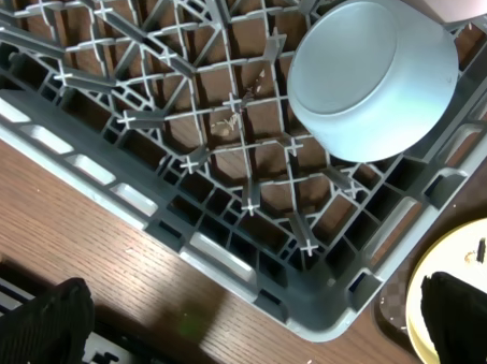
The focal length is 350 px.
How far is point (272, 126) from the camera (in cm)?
33.1
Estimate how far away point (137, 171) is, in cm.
31.2
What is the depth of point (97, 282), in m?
0.363
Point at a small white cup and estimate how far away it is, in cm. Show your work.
Pixel: (372, 75)
Endpoints: (314, 135), (430, 19)
Apparent size = √((430 - 314)² + (135 - 19)²) = 164 px
Real size ≈ 10.7 cm
Distance from the camera = focal length × real size / apparent size = 350 × 10.7 / 164 = 22.8 cm
